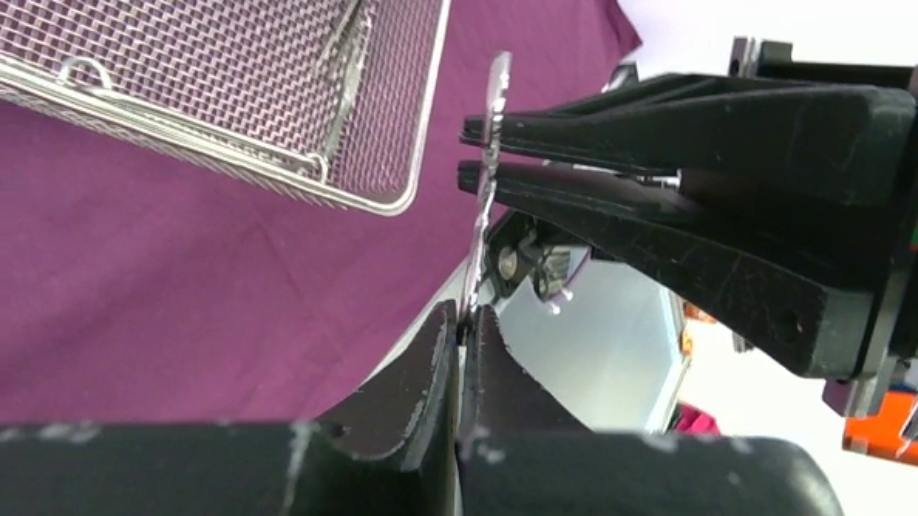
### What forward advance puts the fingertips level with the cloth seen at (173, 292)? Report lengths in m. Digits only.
0.098

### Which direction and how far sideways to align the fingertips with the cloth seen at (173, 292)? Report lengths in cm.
16.4 to the left

